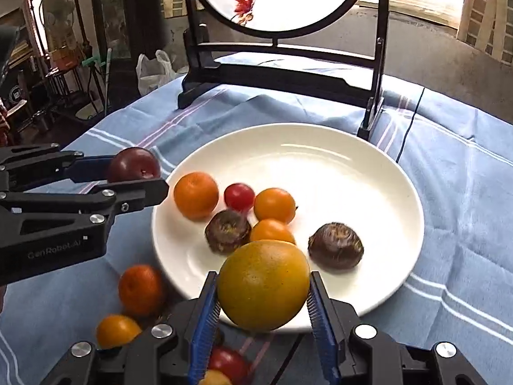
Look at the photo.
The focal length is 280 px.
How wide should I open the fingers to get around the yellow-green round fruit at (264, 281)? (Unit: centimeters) Approx. 3.6 centimeters.
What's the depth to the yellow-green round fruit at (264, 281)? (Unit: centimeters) Approx. 9.9 centimeters.
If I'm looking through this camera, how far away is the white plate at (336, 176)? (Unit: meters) Approx. 0.303 meters.
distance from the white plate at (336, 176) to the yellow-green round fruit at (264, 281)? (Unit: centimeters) Approx. 22.8 centimeters.
